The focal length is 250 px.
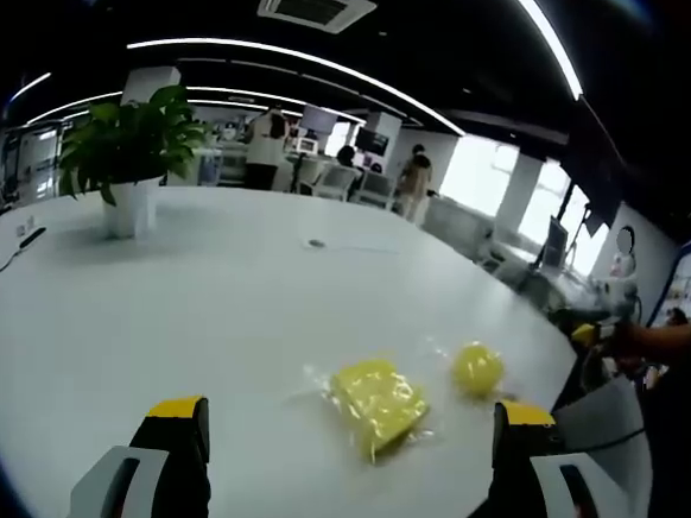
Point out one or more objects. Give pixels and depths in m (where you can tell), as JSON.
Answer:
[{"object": "large white tabletop", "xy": [197, 332], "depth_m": 0.253}, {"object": "white pot", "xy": [133, 209]}, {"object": "round yellow silicone block", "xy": [479, 368], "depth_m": 0.283}]

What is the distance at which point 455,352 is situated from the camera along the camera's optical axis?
1.188 feet

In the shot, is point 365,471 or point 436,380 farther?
point 436,380

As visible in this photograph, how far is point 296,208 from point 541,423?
859 mm

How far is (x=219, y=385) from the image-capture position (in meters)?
0.203

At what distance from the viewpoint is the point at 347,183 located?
9.196ft

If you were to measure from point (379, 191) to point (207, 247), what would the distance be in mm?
2949

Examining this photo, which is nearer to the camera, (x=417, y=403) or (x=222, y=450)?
(x=222, y=450)

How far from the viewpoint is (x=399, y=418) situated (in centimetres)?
19.0

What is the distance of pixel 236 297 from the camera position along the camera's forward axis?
1.098 feet

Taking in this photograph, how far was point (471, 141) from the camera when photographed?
4.487 m

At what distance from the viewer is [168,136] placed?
0.372m

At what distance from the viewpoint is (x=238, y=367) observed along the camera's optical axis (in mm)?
231

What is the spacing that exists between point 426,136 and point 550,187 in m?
3.247

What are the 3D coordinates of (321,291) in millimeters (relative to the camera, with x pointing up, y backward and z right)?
(-54, -414, -40)

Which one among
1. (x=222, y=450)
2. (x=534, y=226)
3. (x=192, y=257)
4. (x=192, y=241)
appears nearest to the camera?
(x=222, y=450)

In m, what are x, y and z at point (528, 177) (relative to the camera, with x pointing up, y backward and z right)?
(1.588, -3.517, 3.302)

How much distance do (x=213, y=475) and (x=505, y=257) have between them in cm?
242.7
